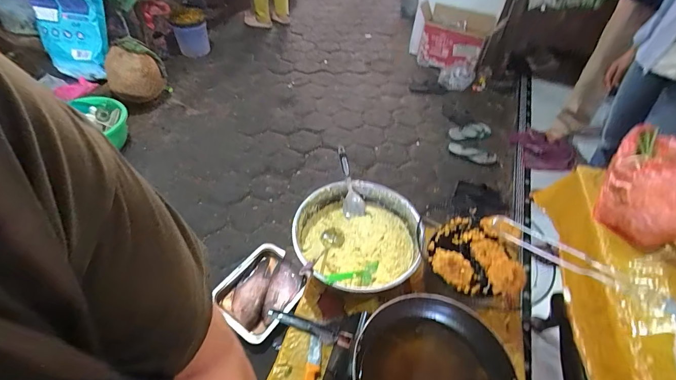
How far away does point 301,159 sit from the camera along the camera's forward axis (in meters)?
1.858

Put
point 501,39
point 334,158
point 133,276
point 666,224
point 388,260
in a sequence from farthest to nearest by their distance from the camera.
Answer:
1. point 501,39
2. point 334,158
3. point 388,260
4. point 666,224
5. point 133,276

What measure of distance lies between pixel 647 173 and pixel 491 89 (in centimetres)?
194.4

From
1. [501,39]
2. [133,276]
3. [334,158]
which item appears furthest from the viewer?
[501,39]

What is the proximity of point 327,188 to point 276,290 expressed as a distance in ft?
1.567

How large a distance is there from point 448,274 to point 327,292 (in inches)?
13.40

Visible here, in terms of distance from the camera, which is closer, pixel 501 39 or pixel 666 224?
pixel 666 224

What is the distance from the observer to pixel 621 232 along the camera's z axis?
2.235ft

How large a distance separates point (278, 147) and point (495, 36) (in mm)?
1636

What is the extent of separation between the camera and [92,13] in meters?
1.932

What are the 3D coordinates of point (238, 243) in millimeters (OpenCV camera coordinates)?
(-438, 234, 1463)

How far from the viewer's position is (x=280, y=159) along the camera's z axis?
5.957 ft

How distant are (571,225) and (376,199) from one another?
539mm

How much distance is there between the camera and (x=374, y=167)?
1.875 meters

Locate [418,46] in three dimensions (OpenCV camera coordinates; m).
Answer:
(0.597, -1.071, 2.475)

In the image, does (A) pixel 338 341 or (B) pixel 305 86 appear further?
(B) pixel 305 86

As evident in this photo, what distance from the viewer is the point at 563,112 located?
1.850 m

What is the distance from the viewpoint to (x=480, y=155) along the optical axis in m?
1.817

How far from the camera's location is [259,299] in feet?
4.195

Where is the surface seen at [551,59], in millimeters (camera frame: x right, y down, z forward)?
(1415, -865, 2200)

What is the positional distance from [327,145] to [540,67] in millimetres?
1594

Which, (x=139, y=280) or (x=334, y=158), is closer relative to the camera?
(x=139, y=280)

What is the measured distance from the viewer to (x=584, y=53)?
2.084 meters
